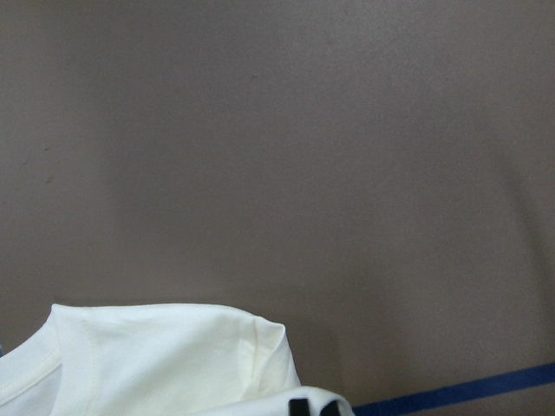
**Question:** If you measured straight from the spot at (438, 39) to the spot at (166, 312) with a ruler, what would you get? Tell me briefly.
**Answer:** It comes to 22.1cm.

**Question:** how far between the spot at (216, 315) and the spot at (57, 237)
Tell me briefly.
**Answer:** I'd say 11.9cm.

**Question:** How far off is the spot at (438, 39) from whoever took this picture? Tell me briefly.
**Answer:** It's 21.7cm away.

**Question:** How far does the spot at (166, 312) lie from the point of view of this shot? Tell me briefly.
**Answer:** 24.4cm, roughly.

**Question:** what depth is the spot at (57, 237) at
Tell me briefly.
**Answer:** It's roughly 26.1cm from the lens.

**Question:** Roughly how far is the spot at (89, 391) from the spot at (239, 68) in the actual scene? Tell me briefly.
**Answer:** It's about 22.1cm.

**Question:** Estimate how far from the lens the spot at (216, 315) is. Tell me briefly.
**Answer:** The camera is 23.7cm from the spot at (216, 315).

